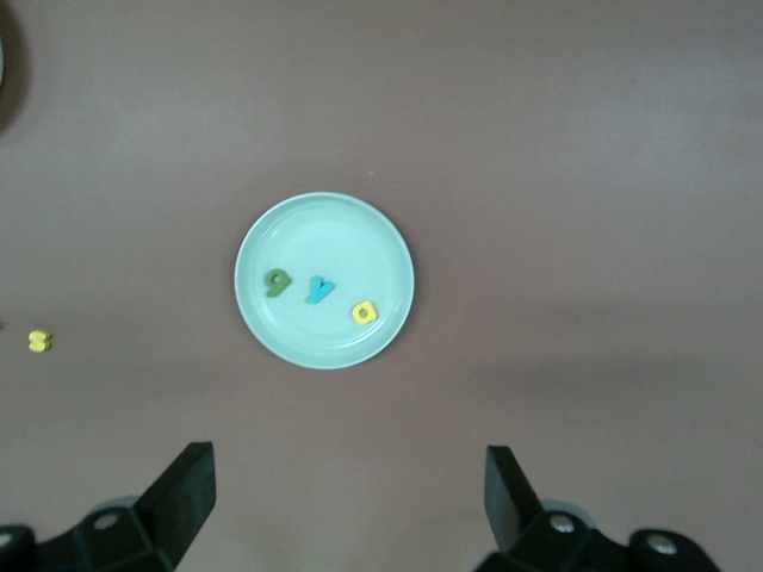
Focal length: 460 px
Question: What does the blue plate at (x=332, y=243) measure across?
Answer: It's about 19.8 cm across.

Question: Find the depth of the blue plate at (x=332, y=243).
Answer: Roughly 52.0 cm.

